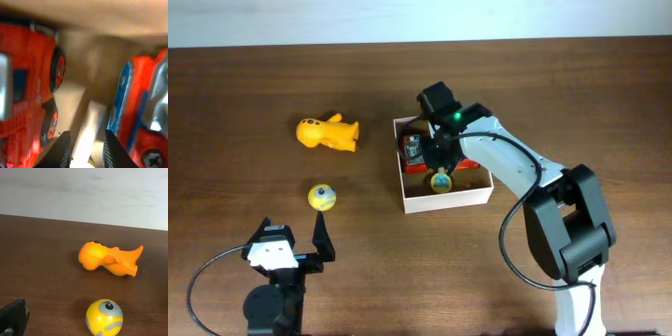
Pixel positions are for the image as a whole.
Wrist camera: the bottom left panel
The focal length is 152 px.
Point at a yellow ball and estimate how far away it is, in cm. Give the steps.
Position in the image: (104, 317)
Opposite edges: (86, 317), (122, 317)
Size in pixels = 122 − 86 = 36 px
Actual size ≈ 5.4 cm
Distance = focal length × actual size ÷ size in pixels = 152 × 5.4 ÷ 36 = 22.8 cm
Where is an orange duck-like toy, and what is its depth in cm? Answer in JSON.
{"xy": [110, 258], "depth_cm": 32.9}
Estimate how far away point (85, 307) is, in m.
0.284
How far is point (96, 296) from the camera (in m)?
0.307
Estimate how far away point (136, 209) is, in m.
0.583
